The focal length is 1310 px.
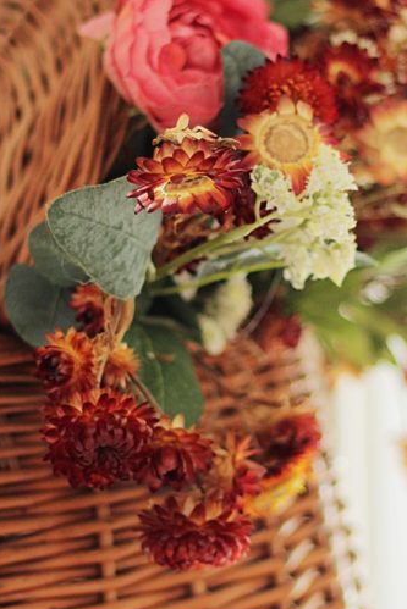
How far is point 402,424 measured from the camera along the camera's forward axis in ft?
3.80

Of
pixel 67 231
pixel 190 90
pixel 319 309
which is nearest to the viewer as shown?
pixel 67 231

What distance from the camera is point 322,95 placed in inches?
21.2

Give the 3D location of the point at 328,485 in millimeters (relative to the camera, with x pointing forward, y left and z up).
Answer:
(744, -71, -103)

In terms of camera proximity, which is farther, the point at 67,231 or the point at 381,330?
the point at 381,330

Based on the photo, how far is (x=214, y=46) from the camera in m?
0.58

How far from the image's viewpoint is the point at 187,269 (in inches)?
23.0

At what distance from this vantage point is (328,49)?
2.07 feet

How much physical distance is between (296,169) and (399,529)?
69 cm

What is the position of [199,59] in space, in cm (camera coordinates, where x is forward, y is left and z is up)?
(58, 0, 11)

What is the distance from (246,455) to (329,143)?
14cm

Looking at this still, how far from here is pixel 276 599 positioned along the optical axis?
64 cm

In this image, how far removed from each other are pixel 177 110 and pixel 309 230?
116 mm

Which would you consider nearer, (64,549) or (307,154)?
(307,154)

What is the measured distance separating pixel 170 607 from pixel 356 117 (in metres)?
0.25

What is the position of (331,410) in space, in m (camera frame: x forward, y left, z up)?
(1.17, -0.12, -0.10)

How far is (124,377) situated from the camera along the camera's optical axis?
519mm

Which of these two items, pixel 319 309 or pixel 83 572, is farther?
pixel 319 309

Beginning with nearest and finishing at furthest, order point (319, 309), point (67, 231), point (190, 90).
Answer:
point (67, 231)
point (190, 90)
point (319, 309)

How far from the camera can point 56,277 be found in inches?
21.5

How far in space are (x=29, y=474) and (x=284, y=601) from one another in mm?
150

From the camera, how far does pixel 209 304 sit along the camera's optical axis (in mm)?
651

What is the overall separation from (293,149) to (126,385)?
12cm
